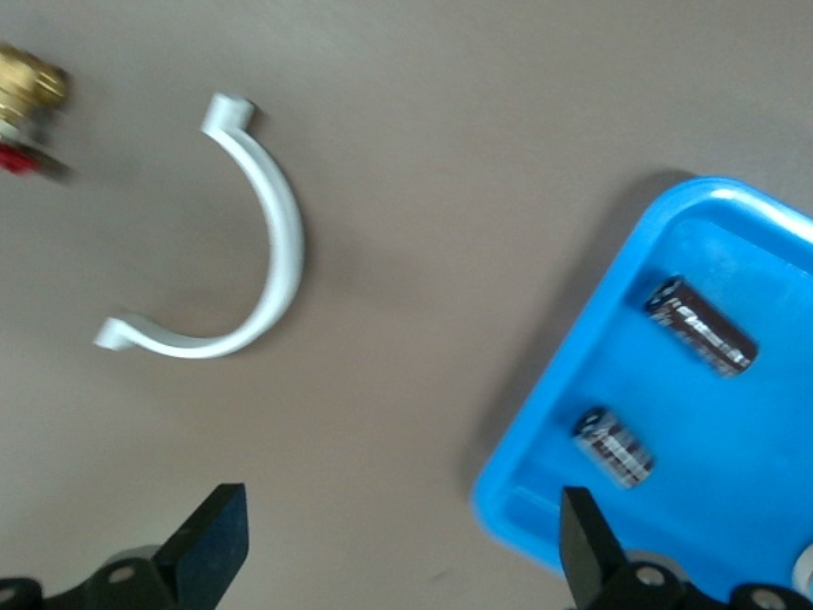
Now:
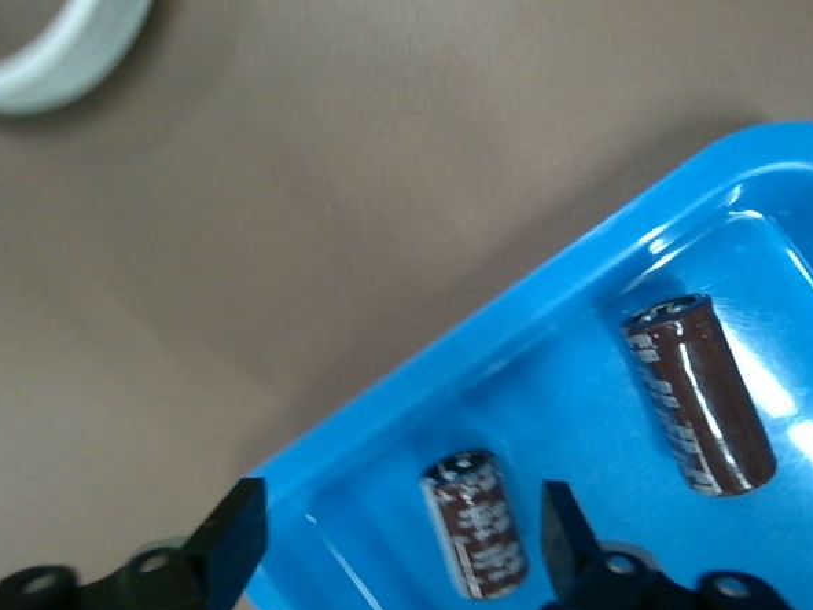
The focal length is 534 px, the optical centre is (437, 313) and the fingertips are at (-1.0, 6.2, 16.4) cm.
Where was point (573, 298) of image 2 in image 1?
[612, 312]
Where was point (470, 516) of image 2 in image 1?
[608, 445]
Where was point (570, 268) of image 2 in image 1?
[604, 299]
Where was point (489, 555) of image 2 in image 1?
[629, 460]
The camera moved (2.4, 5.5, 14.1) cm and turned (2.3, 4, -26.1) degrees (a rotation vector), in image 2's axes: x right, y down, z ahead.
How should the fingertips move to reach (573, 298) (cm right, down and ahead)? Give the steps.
Same point in image 1: (612, 312)
Lens distortion: small
Without the rotation = (612, 312) rotated by (-2.3, -4, 26.1) degrees = (552, 400)
Parallax in y = 400 − 298 = 102 px
Pixels from centre = 400 − 313 = 87 px
Depth = (focal length × move down − pixels from centre × move ahead) / parallax = (534 × 5.5 − 87 × 14.1) / 102 = (2937 − 1226.7) / 102 = 1710.3 / 102 = 16.8 cm
Right of the camera = (x − centre x) × depth / focal length = (573 − 437) × 16.8 / 534 = 4.3 cm
Down from the camera = (y − centre y) × depth / focal length = (298 − 313) × 16.8 / 534 = -0.5 cm
Offset = (right, down, depth) − fingertips = (4.3, -0.5, 16.8) − (-1.0, 6.2, 16.4) = (5.3, -6.7, 0.4) cm
Would closing now pinch that exact spot? no
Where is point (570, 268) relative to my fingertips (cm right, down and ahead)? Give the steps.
Same point in image 1: (604, 299)
Lens distortion: small
Without the rotation = (604, 299) rotated by (-2.3, -4, 26.1) degrees = (550, 385)
Parallax in y = 385 − 268 = 117 px
Pixels from centre = 385 − 313 = 72 px
Depth = (focal length × move down − pixels from centre × move ahead) / parallax = (534 × 5.5 − 72 × 14.1) / 117 = (2937 − 1015.2) / 117 = 1921.8 / 117 = 16.4 cm
Right of the camera = (x − centre x) × depth / focal length = (570 − 437) × 16.4 / 534 = 4.1 cm
Down from the camera = (y − centre y) × depth / focal length = (268 − 313) × 16.4 / 534 = -1.4 cm
Offset = (right, down, depth) − fingertips = (4.1, -1.4, 16.4) − (-1.0, 6.2, 16.4) = (5.1, -7.6, 0.0) cm
Would closing now pinch that exact spot? no
